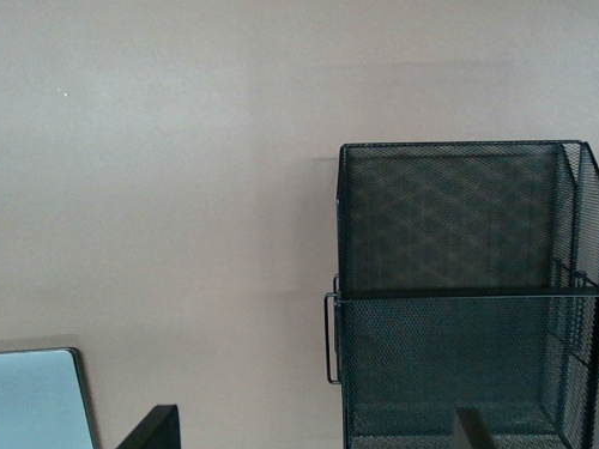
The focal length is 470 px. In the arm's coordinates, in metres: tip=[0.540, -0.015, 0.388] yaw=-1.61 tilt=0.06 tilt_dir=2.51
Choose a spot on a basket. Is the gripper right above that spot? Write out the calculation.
Basket: pixel (512, 317)
Going straight down, the gripper lands at: (349, 254)
Offset right in the picture ≈ 0.195 m
Offset up in the picture ≈ -0.090 m
Picture right, in the arm's axes = (cos(yaw), sin(yaw)) = (cos(-1.61), sin(-1.61)) = (-0.039, -0.999)
Picture up, in the arm's axes = (-sin(yaw), cos(yaw)) = (0.999, -0.039)
Move = offset right · picture right + offset up · picture up = 0.195 · (-0.039, -0.999) + (-0.090) · (0.999, -0.039) = (-0.098, -0.191) m
Target = tip + move = (0.540, -0.015) + (-0.098, -0.191) = (0.442, -0.206) m
Distance to move = √((-0.098)² + (-0.191)²) = 0.215 m
Lined up (within 0.02 m)? 0.215 ≥ 0.02, so no
